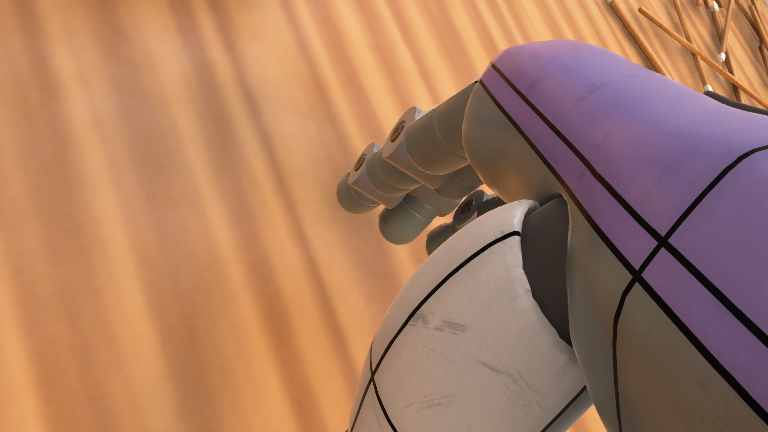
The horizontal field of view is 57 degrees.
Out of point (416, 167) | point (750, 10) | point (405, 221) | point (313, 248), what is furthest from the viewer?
point (750, 10)

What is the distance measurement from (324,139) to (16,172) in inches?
4.32

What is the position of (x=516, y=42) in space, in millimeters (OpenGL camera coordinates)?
(73, 96, -394)

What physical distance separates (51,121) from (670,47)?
0.458m

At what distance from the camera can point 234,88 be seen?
0.255 m

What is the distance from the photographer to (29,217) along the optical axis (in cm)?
19.0

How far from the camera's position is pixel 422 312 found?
3.73 inches

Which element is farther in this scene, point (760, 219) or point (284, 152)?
point (284, 152)

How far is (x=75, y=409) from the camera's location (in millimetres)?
175

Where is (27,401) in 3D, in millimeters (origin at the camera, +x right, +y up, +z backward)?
(-85, -44, -169)

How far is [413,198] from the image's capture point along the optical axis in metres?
0.216

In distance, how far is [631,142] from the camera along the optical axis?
8.3 centimetres

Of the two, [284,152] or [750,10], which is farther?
[750,10]

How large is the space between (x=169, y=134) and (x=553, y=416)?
173 millimetres

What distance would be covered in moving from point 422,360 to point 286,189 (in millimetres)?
161

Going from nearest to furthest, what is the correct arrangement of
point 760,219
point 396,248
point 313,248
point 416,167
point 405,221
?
point 760,219, point 416,167, point 405,221, point 313,248, point 396,248

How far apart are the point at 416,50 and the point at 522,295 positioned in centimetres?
26.1

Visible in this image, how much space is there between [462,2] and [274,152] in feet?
0.579

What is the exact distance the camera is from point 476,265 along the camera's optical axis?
0.300ft

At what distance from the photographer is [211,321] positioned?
20.7cm

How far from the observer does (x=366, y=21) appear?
1.054 feet

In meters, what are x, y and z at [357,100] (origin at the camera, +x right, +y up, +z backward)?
(-0.011, 0.047, -0.292)

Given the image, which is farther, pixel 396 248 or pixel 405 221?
pixel 396 248
